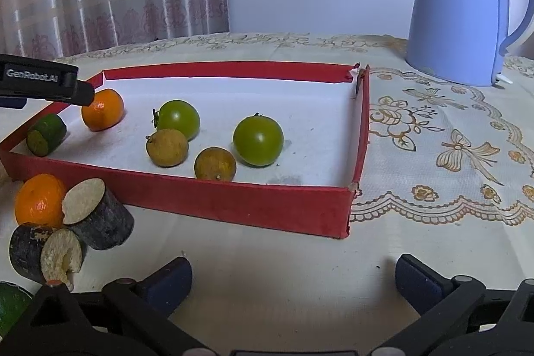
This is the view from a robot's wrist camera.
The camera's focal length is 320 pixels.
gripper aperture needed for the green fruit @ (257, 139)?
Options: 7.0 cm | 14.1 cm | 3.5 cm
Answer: 3.5 cm
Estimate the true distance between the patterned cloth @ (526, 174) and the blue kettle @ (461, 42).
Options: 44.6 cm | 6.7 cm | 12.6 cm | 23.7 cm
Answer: 23.7 cm
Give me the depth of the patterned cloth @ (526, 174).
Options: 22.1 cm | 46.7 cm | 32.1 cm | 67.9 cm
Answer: 22.1 cm
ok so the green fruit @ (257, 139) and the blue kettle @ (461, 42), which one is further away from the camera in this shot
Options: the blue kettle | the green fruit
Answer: the blue kettle
